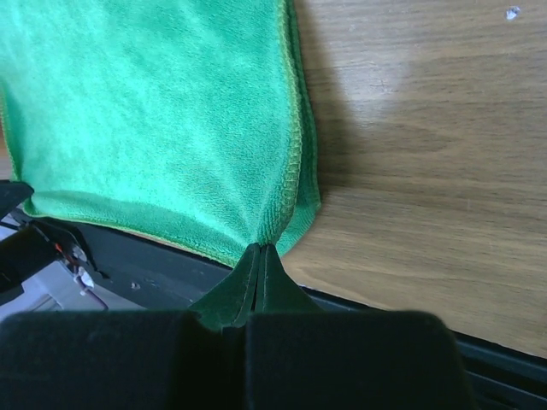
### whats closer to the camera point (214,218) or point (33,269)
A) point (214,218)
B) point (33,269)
A)

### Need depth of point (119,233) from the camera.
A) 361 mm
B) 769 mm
A)

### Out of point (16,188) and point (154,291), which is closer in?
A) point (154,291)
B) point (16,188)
B)

